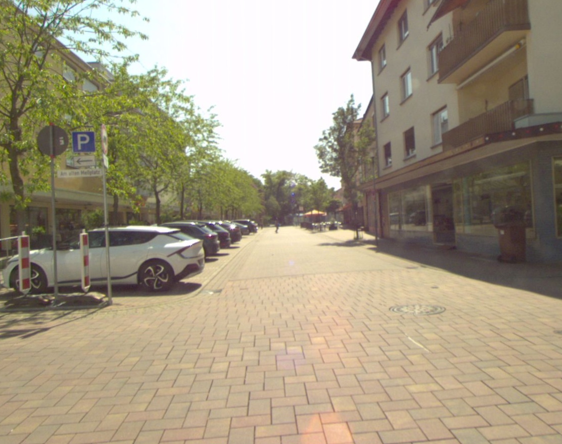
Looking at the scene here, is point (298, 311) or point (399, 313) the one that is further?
point (298, 311)

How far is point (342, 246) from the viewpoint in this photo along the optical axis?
2400 centimetres

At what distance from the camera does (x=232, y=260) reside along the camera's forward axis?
62.4ft

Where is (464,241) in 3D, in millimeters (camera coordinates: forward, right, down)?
(16206, 6640, 686)

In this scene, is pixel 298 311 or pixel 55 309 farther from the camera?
pixel 55 309

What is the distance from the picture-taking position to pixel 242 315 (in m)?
8.02

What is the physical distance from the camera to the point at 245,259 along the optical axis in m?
19.7

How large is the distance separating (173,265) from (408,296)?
511 cm

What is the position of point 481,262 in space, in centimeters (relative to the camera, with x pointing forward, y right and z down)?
(1343, 600, 119)

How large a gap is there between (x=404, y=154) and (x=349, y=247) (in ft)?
17.9

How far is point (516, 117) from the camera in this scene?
37.8 feet

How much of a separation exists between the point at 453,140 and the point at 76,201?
70.9 feet

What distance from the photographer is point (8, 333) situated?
24.9ft

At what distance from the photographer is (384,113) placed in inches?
1055

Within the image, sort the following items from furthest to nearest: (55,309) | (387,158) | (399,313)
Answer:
(387,158) → (55,309) → (399,313)

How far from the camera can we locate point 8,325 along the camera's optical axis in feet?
26.7

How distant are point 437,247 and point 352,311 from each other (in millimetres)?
12481

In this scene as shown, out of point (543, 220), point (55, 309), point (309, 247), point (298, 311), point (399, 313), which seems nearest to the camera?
point (399, 313)

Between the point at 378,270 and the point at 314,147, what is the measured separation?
16.9 m

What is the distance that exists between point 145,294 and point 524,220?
565 inches

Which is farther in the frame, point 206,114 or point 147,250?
point 206,114

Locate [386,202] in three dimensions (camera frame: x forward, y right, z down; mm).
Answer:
(26876, 6319, -1170)

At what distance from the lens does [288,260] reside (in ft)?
58.9
